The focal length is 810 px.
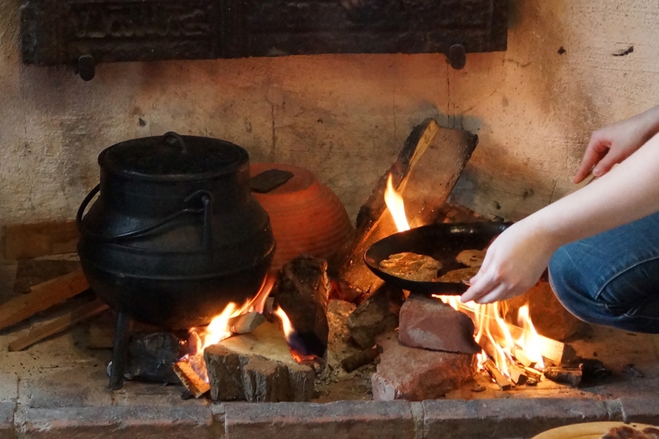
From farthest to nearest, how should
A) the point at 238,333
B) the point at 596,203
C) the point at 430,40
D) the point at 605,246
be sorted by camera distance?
the point at 430,40 → the point at 238,333 → the point at 605,246 → the point at 596,203

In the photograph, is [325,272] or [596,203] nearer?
[596,203]

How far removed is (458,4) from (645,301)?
1.34 meters

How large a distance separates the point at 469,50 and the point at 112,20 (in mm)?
1253

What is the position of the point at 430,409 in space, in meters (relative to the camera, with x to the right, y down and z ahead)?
(0.25, 0.47, 2.02)

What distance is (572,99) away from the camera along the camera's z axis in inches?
118

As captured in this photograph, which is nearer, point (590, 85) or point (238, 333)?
point (238, 333)

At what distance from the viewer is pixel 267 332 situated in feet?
8.18

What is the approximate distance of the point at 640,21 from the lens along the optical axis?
2.79 meters

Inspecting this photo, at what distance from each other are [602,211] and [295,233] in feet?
4.79

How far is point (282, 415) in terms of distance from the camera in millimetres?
1982

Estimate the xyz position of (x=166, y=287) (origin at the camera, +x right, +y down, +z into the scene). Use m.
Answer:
(-0.47, 0.19, 2.33)

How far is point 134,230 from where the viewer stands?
2314mm

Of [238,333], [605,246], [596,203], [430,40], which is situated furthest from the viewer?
[430,40]

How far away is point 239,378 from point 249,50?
1159mm

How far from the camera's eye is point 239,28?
279 centimetres

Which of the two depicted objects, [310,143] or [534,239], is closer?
[534,239]

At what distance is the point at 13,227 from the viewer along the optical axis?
9.99ft

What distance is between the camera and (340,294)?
9.61ft

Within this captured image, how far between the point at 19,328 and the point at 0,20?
1.03m

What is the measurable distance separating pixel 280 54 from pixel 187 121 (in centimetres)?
48

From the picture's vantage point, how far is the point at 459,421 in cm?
200

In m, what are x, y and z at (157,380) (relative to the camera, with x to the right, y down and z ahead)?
(-0.52, 0.48, 2.45)
